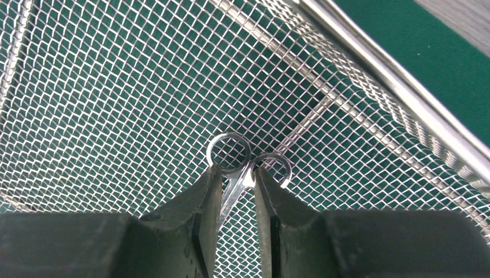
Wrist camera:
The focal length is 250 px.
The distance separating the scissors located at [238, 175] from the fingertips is 0.2 in.
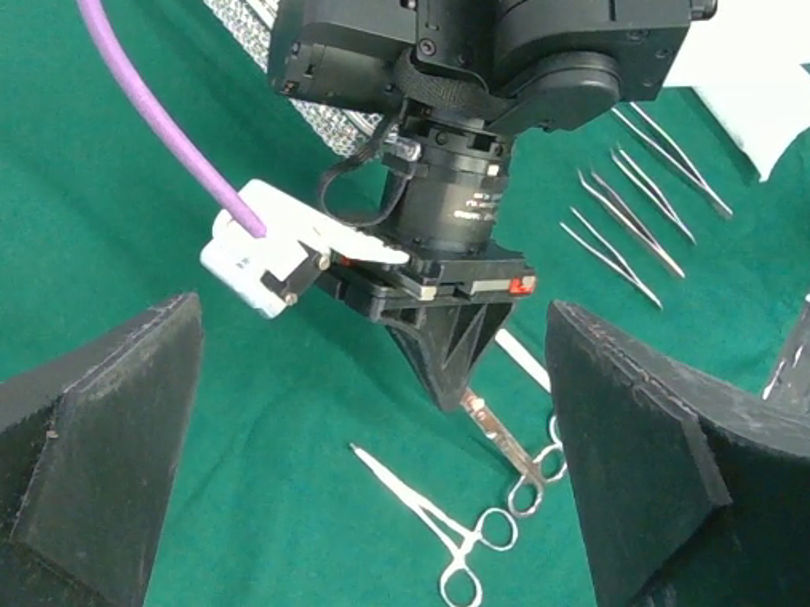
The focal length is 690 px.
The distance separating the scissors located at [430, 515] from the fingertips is 12.6 in.
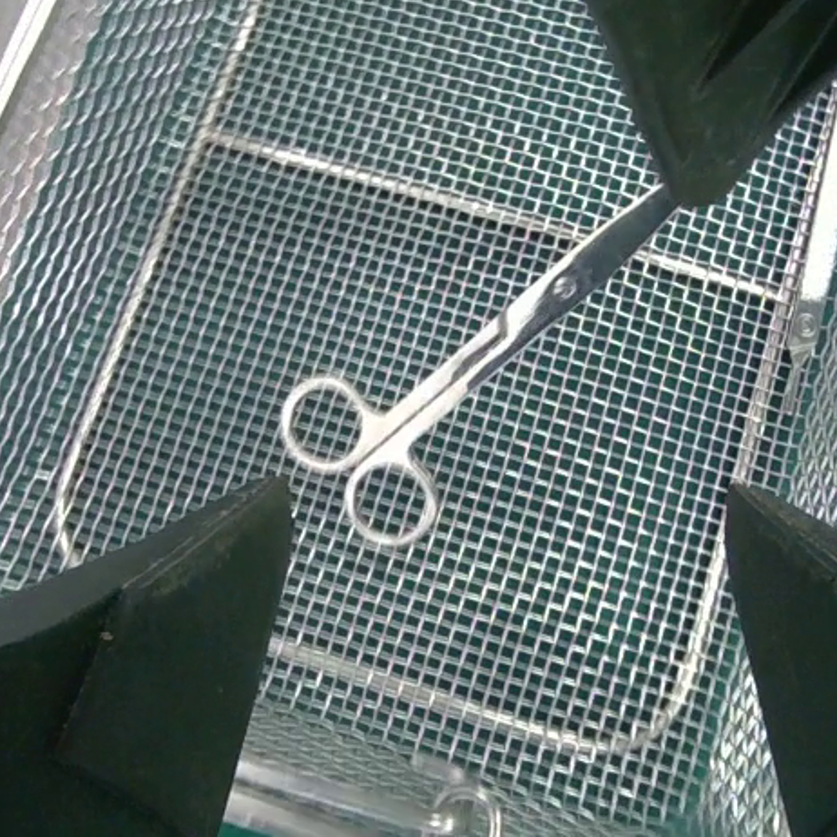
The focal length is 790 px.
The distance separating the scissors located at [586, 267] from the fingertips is 2.7 in.
